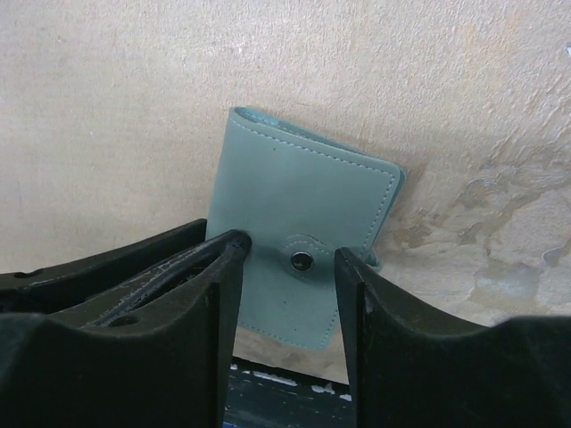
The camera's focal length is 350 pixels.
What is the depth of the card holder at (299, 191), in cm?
16.4
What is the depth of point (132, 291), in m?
0.12
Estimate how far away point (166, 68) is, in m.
0.16
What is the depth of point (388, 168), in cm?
13.6
